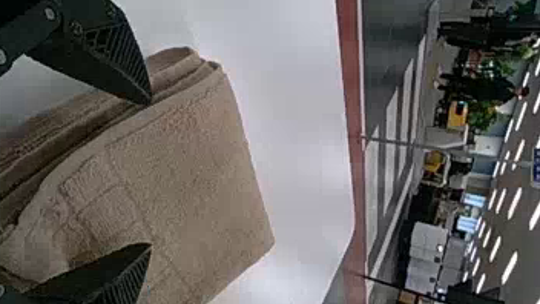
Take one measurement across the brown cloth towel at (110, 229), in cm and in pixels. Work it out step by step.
Physical size ≈ 16.9 cm
Endpoints: (20, 276), (250, 158)
Size in pixels = √((250 - 20)² + (276 - 158)²) = 259 px
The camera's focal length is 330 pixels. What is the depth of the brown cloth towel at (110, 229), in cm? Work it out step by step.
Distance from the camera = focal length · physical size / size in pixels = 330 · 16.9 / 259 = 21.5 cm
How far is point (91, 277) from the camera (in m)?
0.16
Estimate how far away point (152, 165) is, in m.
0.21
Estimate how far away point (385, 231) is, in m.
5.96
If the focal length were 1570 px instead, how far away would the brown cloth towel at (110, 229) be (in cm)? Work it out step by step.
Distance from the camera = focal length · physical size / size in pixels = 1570 · 16.9 / 259 = 102.4 cm
